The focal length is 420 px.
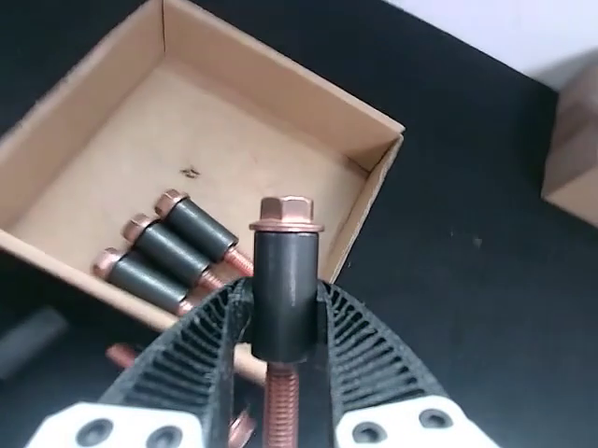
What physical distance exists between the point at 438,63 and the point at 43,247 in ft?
1.05

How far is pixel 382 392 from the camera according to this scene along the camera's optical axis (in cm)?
8.5

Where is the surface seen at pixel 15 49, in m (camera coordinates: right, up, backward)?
(-0.182, 0.110, -0.276)

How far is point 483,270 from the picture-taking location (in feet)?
0.93

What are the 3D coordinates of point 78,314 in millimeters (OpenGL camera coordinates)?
(-112, -50, -220)

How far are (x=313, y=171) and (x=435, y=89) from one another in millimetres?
139

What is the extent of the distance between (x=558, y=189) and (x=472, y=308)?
11.1cm

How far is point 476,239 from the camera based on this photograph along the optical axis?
0.29 metres

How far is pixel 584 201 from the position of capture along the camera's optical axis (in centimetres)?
30.1

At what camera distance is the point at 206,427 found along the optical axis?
76 mm

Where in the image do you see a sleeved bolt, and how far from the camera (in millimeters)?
(284, 258), 118 millimeters

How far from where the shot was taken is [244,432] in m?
0.21

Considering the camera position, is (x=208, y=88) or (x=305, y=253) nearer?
(x=305, y=253)

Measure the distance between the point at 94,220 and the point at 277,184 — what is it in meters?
0.11

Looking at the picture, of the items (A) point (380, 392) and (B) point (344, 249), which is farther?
(B) point (344, 249)

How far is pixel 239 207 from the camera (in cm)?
26.1

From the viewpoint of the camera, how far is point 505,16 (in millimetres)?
335

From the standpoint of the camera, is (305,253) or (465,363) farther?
(465,363)
